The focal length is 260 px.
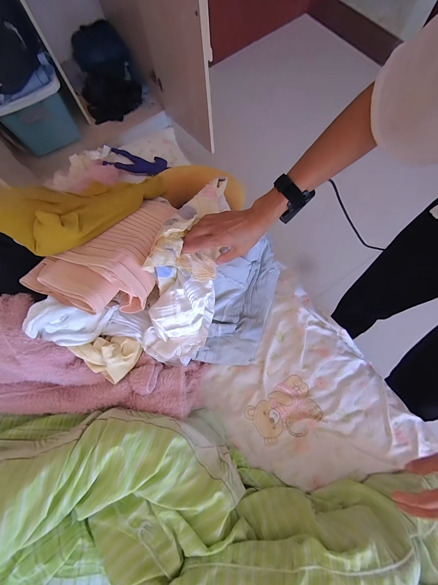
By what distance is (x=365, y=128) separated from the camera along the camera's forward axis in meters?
0.328

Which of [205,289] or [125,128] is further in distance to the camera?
[125,128]

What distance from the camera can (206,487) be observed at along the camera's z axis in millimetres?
410

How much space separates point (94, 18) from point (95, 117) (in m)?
0.414

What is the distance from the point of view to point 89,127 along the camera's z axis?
1.310m

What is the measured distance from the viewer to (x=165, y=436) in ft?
1.378

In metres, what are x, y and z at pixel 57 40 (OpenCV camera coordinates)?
(-0.777, -1.206, 1.228)

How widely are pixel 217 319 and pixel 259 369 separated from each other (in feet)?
0.479

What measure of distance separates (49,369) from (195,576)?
368mm

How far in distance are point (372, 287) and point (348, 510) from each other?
50.1cm

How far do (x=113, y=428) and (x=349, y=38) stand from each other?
7.675ft

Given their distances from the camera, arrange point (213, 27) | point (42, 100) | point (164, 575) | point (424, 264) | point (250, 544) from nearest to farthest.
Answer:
point (164, 575) → point (250, 544) → point (424, 264) → point (42, 100) → point (213, 27)

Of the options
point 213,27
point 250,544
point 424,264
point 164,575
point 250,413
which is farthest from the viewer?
point 213,27

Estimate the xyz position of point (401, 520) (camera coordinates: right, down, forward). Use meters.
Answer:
(0.297, 0.371, 0.417)

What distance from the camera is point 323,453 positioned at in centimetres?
50.6

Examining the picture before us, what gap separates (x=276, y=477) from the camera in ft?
1.642

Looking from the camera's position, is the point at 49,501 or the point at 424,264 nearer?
the point at 49,501

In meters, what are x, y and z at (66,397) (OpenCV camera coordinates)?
(-0.272, 0.188, 0.457)

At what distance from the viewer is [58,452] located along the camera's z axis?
0.382 m

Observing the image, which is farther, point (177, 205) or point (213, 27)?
point (213, 27)

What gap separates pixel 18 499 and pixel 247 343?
1.399 ft

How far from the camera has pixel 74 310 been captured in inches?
17.08

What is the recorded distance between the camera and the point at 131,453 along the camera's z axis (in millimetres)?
388
